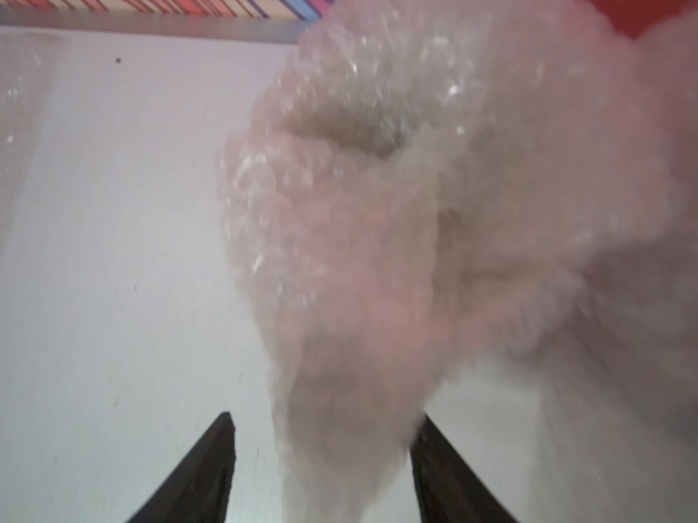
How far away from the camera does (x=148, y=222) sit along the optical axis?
18.0 centimetres

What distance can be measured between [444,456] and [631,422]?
14.0cm

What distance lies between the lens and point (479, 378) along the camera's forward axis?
0.158m

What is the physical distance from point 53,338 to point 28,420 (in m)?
0.045

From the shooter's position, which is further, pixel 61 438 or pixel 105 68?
pixel 105 68

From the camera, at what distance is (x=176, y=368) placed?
16.2 cm

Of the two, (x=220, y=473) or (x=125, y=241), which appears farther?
(x=125, y=241)

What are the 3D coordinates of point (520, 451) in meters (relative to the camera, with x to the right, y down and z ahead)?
(0.084, 0.087, 0.152)

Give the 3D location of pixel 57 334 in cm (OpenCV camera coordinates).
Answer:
(-18.1, 4.2, 16.8)

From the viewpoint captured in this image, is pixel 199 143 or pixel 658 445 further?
pixel 199 143

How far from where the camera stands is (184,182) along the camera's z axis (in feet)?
0.609

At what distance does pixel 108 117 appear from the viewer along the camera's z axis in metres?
0.197

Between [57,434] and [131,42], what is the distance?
0.256 meters

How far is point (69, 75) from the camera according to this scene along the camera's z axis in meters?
0.204

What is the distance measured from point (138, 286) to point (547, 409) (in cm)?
23.6

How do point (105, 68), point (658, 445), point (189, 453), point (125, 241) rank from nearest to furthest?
point (189, 453), point (658, 445), point (125, 241), point (105, 68)

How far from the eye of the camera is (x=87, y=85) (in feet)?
0.664

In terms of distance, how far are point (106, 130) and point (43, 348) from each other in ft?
0.462

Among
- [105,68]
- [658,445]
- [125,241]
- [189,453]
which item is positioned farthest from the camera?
[105,68]

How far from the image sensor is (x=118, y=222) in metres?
0.181

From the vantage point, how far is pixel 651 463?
0.492 feet

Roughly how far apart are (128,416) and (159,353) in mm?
36

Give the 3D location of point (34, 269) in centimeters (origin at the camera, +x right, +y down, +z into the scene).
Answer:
(-20.7, 0.5, 17.6)
